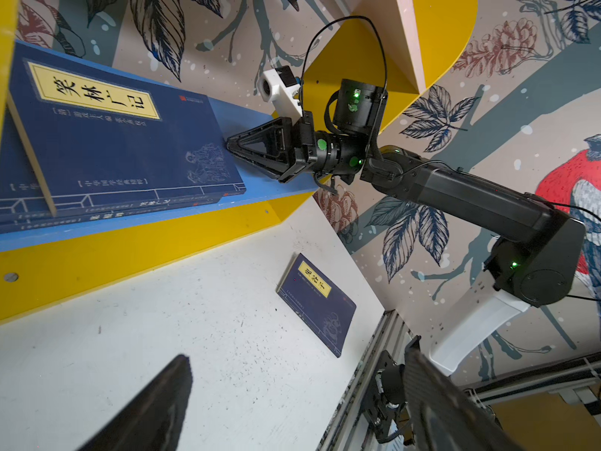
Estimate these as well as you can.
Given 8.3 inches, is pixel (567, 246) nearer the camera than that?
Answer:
No
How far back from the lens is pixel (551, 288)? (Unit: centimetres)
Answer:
~33.9 centimetres
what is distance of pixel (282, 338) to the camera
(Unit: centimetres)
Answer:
~45.8 centimetres
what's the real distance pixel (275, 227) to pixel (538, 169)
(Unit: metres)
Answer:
~0.646 metres
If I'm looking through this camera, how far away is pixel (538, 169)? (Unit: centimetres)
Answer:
~61.0 centimetres
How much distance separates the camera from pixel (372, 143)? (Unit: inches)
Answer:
~14.2 inches
